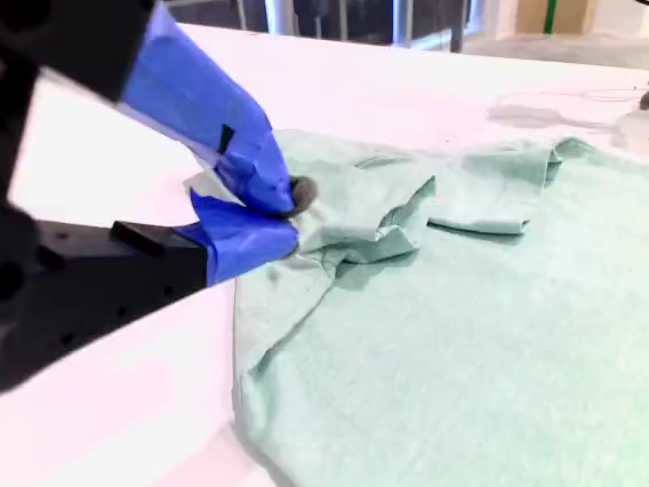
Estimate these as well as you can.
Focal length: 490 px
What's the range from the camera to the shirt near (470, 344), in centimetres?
11.9 cm
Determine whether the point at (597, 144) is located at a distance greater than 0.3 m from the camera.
no
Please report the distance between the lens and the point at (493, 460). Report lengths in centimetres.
9.5 cm
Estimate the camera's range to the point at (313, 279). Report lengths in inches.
5.5 in
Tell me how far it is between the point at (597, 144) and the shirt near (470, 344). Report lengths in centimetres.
14.4 cm
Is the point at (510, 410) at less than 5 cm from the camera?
no
